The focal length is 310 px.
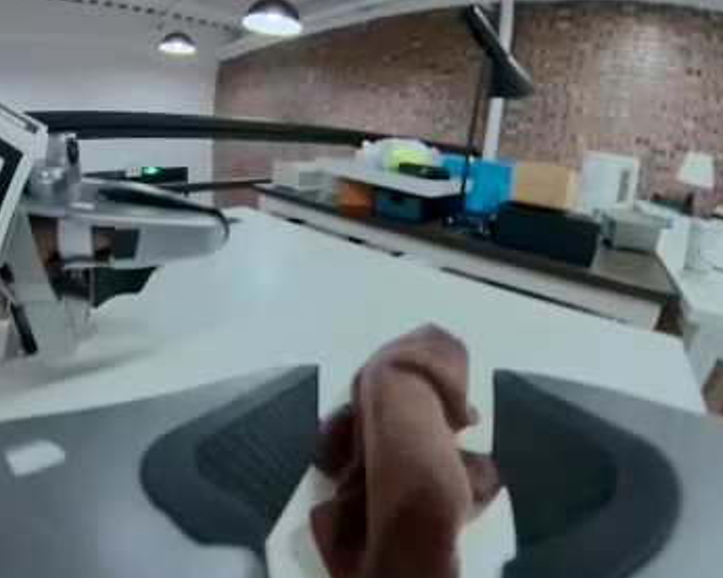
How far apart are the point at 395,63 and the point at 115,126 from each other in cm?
302.6

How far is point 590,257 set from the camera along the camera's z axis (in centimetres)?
48.3

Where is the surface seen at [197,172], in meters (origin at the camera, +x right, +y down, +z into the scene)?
(-3.447, -2.268, 5.914)

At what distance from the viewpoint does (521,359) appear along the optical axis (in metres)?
0.26

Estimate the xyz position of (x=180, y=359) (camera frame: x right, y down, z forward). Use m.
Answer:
(-0.146, 0.061, 0.247)

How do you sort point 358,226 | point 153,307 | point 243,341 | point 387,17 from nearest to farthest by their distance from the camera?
point 243,341 → point 153,307 → point 358,226 → point 387,17

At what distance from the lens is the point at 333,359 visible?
260mm

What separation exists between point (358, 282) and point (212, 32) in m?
6.80

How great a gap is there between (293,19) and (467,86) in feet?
5.52

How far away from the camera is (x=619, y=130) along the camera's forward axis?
1729 mm

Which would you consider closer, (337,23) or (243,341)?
(243,341)

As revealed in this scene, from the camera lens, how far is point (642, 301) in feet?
1.41

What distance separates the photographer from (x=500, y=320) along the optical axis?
0.32 metres

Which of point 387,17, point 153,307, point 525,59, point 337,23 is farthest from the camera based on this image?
point 337,23

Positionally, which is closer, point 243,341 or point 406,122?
point 243,341

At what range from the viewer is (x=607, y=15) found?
1.41m

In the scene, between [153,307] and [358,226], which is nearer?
[153,307]

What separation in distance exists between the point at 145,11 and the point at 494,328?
22.332ft

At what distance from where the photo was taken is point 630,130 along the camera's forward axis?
5.500 ft

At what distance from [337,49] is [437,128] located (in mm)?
1827

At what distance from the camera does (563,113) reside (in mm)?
1961

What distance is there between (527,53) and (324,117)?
101.82 inches

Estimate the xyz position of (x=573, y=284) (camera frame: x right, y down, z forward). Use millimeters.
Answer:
(380, 6, 498)
